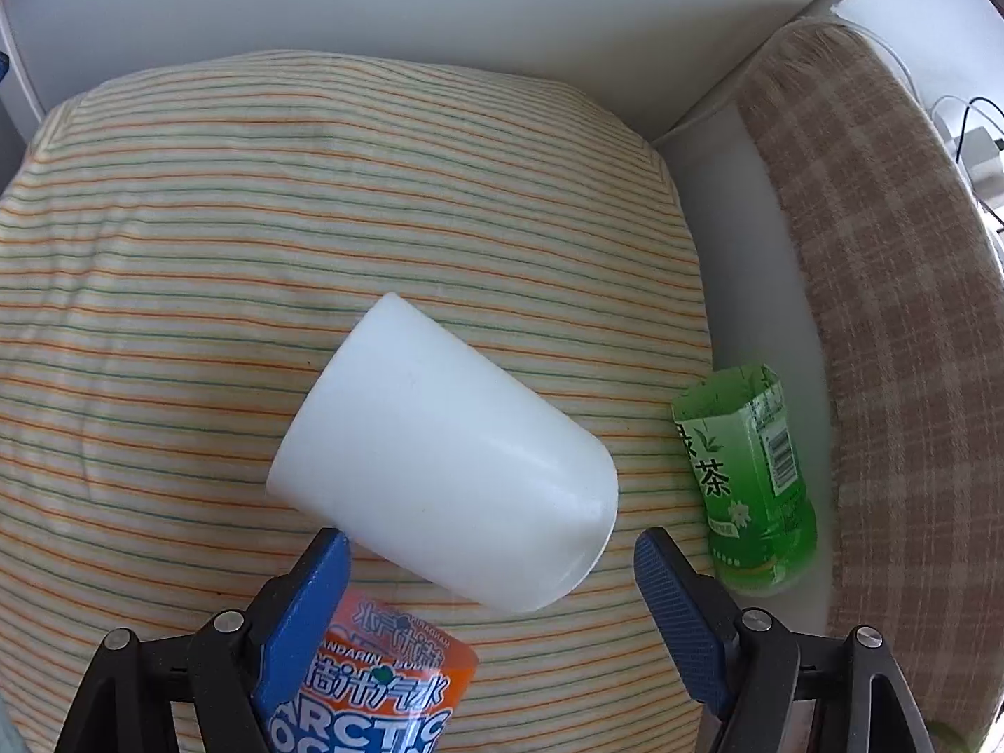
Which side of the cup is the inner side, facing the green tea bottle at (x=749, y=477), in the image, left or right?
right
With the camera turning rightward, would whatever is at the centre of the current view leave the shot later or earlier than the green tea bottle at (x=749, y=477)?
earlier
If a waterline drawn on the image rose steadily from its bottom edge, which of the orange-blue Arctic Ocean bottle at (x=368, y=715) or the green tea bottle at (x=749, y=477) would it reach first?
the orange-blue Arctic Ocean bottle
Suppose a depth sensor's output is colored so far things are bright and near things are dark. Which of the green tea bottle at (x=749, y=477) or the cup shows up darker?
the cup
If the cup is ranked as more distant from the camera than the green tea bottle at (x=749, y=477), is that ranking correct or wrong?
wrong
